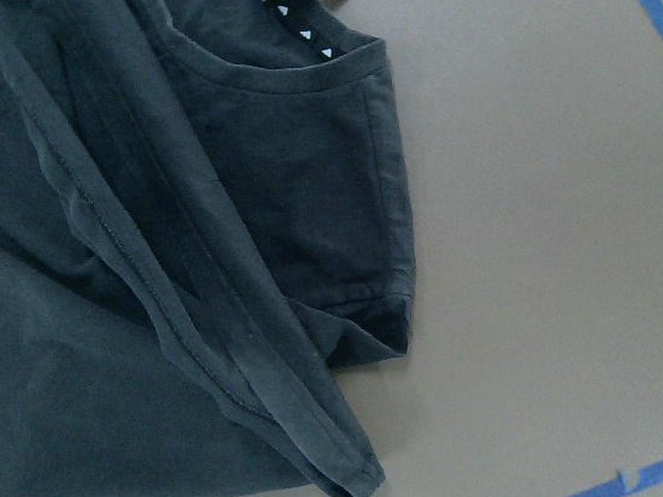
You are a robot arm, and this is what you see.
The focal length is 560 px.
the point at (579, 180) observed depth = 0.303 m
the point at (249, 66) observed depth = 0.349 m
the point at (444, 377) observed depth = 0.310 m
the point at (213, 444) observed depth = 0.319 m
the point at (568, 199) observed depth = 0.303 m
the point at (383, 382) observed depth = 0.317 m
